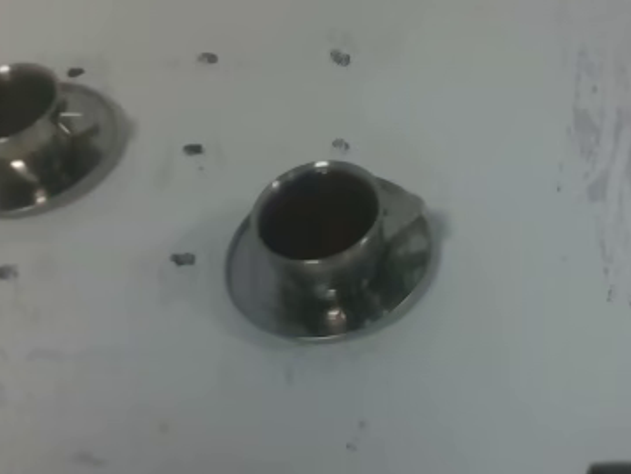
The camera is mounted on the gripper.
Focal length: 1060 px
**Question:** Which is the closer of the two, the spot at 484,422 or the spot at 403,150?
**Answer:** The spot at 484,422.

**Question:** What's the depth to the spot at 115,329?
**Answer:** 47.9 cm.

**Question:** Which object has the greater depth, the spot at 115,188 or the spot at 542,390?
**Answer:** The spot at 115,188.

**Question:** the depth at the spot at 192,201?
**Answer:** 52.1 cm.

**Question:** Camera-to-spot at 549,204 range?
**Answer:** 47.4 cm.

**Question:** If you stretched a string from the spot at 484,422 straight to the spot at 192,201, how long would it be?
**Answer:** 19.1 cm.

